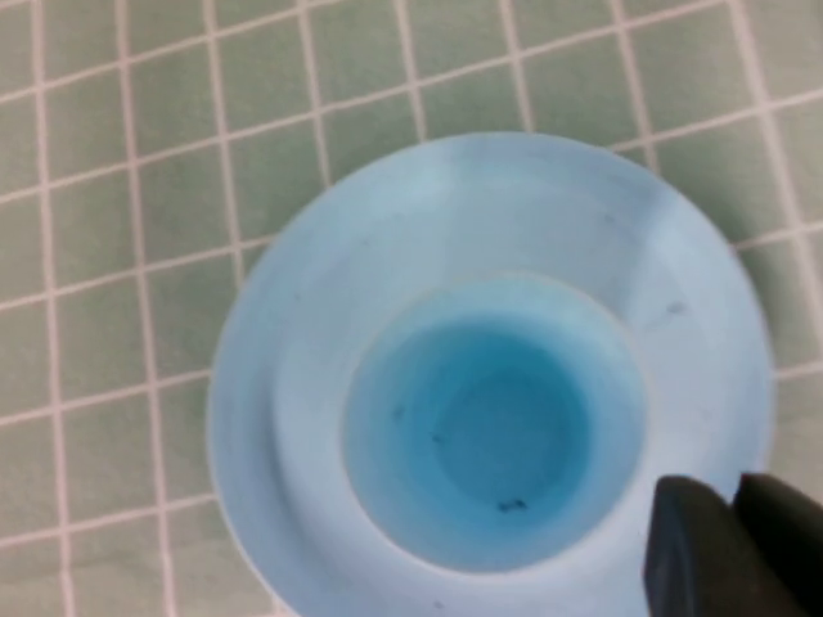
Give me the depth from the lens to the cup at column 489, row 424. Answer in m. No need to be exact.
It's roughly 0.29m from the lens.
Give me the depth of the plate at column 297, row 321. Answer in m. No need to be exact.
It's roughly 0.30m from the lens.
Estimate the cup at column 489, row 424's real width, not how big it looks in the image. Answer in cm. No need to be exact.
That'd be about 11cm.
